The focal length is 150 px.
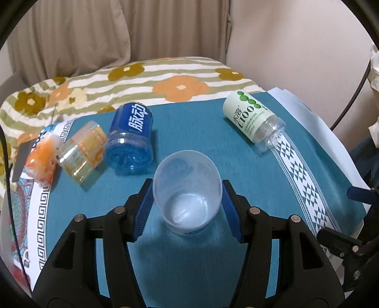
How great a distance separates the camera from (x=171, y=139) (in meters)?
0.24

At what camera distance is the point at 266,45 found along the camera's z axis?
0.73 metres

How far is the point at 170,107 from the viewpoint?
297 mm

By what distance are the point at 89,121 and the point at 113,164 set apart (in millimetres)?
76

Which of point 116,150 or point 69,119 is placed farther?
point 69,119

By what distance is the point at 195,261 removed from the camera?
12.2cm

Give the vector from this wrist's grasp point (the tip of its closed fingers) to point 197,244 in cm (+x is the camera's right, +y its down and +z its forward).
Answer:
(1.1, 7.7, 0.5)

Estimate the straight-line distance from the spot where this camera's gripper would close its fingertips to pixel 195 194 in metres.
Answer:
0.03

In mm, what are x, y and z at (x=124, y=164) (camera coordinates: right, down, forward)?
(-83, 24, 175)

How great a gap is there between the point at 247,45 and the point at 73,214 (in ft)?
4.39

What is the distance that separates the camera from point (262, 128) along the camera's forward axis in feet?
0.66

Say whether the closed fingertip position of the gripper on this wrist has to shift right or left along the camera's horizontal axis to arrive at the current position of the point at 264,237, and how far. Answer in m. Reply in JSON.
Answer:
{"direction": "right", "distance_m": 0.037}

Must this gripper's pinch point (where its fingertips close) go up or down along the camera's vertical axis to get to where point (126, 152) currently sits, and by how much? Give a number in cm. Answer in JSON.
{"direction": "up", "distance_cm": 2.6}

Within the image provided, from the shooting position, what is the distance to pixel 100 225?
0.06 meters

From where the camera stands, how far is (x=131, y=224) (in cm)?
6.7

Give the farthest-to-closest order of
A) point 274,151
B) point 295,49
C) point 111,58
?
point 111,58
point 295,49
point 274,151

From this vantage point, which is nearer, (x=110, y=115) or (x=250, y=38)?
(x=110, y=115)

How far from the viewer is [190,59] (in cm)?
104.5

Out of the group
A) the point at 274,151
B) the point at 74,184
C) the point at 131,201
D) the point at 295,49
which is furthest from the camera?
the point at 295,49

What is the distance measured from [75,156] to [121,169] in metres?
0.07

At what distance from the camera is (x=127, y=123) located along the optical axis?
0.17m

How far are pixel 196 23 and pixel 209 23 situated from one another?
0.13 m

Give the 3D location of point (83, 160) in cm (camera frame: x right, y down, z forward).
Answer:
(-13.5, 1.9, 15.4)

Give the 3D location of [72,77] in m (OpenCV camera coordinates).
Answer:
(-0.932, -0.545, 0.806)

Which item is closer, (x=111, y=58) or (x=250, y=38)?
(x=250, y=38)

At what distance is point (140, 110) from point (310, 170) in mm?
315

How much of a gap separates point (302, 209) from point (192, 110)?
0.27m
